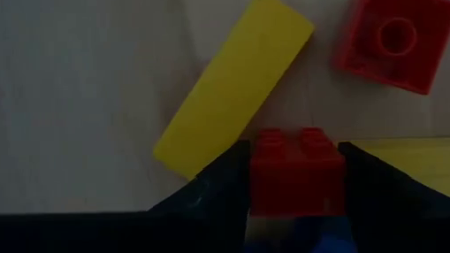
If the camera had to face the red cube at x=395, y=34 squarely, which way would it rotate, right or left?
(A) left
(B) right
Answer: B
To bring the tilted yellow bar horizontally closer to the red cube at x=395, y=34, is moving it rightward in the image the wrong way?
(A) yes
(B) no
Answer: B
